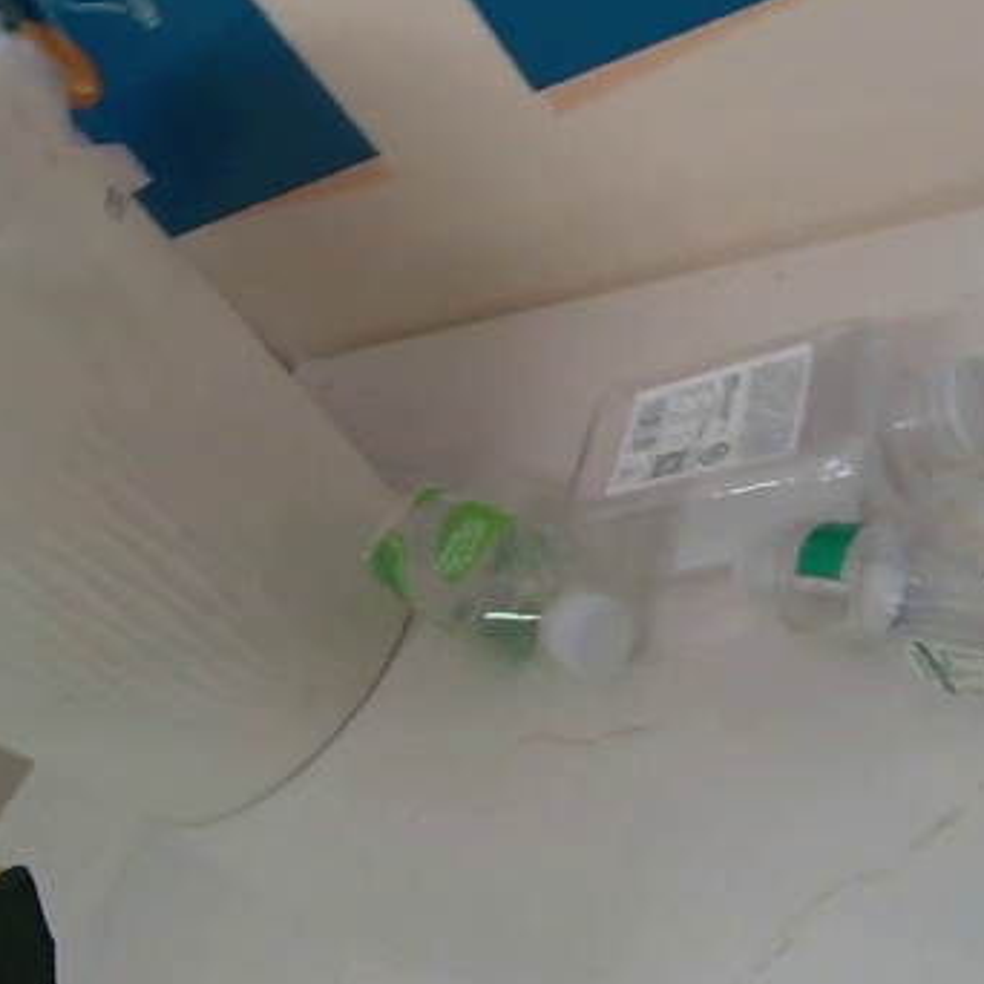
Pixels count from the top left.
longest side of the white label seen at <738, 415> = 0.082 m.
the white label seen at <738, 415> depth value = 0.450 m.
